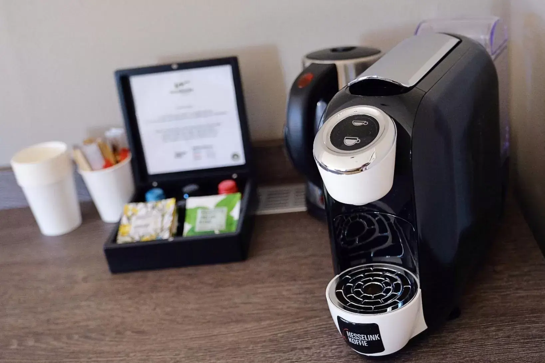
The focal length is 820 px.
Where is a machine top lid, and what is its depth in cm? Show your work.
Pixel: (410, 60)
Edge pixels: (348, 85), (457, 38)
Span in the image = sqrt((457 - 348)^2 + (85 - 38)^2) = 119 px
Actual span: about 12.3 cm
Distance from the camera = focal length * actual span / span in the image = 820 * 12.3 / 119 = 84.8 cm
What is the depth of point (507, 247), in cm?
96.5
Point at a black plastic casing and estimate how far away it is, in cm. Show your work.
Pixel: (433, 177)
Edge pixels: (429, 327), (459, 37)
Span in the image = sqrt((459 - 429)^2 + (327 - 37)^2) = 292 px
Actual span: about 29.5 cm
Distance from the camera = focal length * actual span / span in the image = 820 * 29.5 / 292 = 82.8 cm
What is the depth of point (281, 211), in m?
1.129
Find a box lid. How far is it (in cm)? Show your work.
Pixel: (184, 120)
Edge pixels: (120, 103), (249, 135)
Span in the image = sqrt((249 - 120)^2 + (135 - 103)^2) = 133 px
Actual span: about 18.7 cm
Distance from the camera = focal length * actual span / span in the image = 820 * 18.7 / 133 = 115.3 cm
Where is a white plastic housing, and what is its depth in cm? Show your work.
Pixel: (385, 321)
Edge pixels: (327, 305), (423, 330)
Span in the image = sqrt((423 - 327)^2 + (330 - 305)^2) = 99 px
Actual span: about 9.7 cm
Distance from the camera = focal length * actual span / span in the image = 820 * 9.7 / 99 = 80.3 cm
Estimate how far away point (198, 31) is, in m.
1.147
